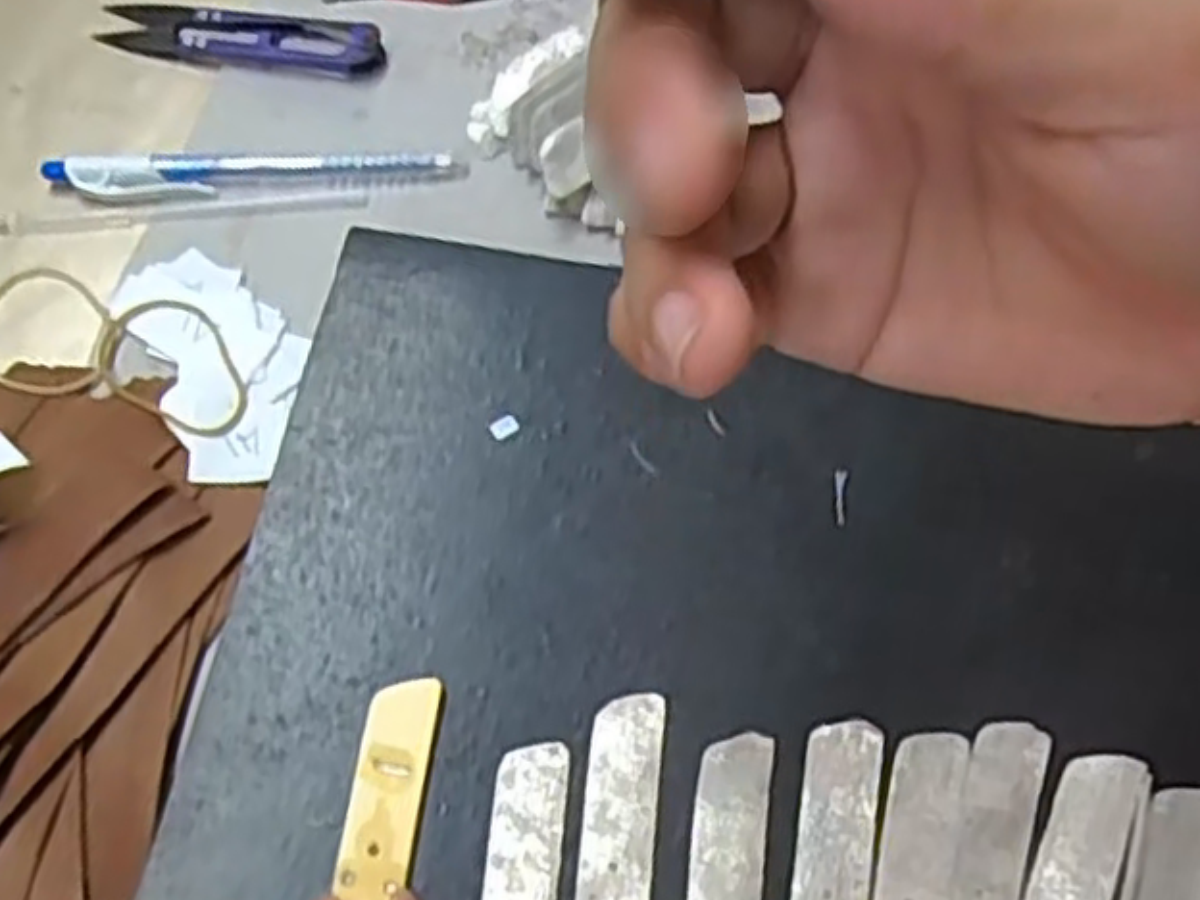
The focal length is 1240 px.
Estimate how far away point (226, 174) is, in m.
0.41
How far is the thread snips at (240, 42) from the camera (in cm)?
42.7
